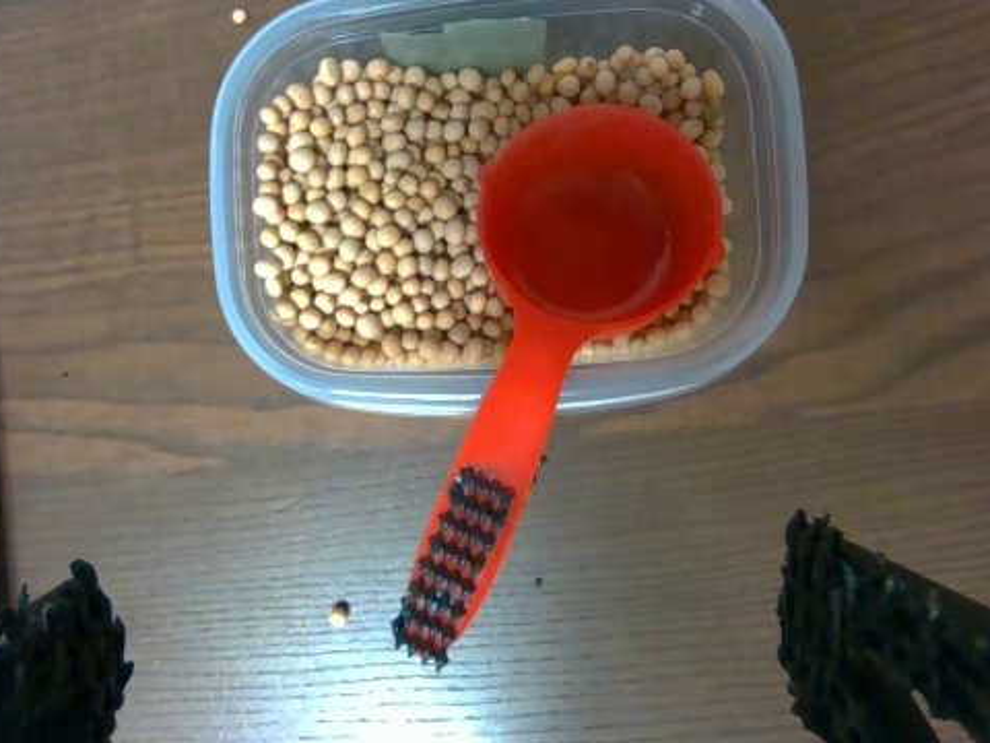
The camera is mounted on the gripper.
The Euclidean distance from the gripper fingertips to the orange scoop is 0.135 m.
